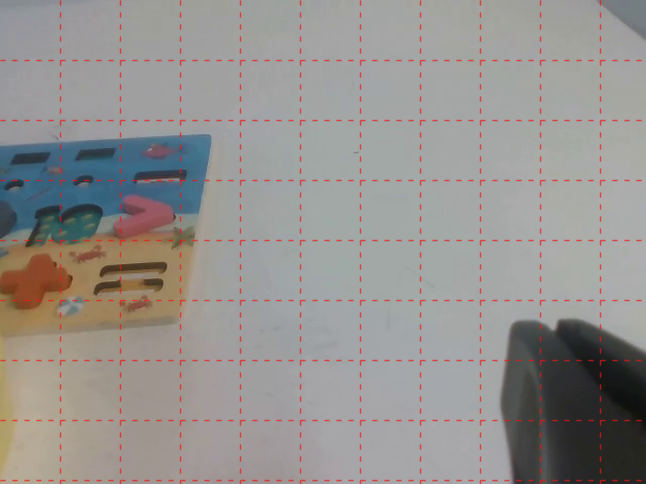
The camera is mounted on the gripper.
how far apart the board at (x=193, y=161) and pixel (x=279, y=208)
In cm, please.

7.9 cm.

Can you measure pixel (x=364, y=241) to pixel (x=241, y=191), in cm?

9.3 cm.

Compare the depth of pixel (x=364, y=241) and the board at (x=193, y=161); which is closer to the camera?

Pixel (x=364, y=241).

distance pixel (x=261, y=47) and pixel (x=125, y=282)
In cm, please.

32.4 cm.

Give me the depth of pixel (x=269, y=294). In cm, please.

32.0 cm.

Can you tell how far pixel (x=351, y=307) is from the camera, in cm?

30.9 cm.

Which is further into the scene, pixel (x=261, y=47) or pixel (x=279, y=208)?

Pixel (x=261, y=47).

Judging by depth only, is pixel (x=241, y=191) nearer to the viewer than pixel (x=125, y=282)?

No.

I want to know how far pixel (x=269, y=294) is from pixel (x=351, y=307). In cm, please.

4.4 cm.

